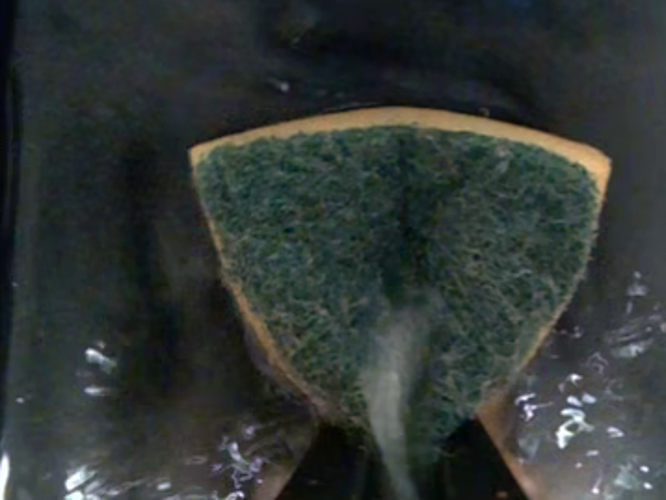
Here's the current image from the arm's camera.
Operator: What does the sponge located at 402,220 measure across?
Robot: The real-world width of the sponge located at 402,220 is close to 1.9 in.
